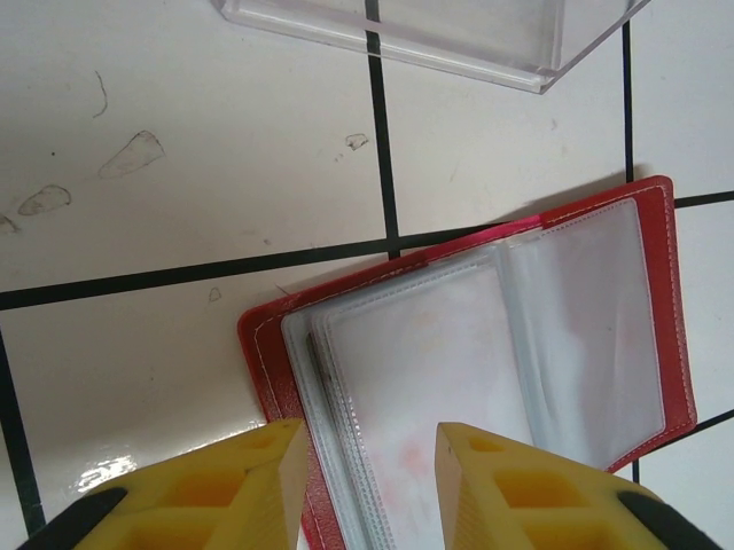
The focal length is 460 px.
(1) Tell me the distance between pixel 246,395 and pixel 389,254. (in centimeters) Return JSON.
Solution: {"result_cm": 6}
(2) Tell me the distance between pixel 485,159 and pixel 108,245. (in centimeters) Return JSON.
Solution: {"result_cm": 11}
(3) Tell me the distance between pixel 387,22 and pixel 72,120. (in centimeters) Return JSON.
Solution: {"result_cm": 8}
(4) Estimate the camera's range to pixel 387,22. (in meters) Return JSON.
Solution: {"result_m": 0.13}
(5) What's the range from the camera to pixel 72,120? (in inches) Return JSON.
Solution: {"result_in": 4}
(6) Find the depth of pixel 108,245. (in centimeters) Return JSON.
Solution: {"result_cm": 11}
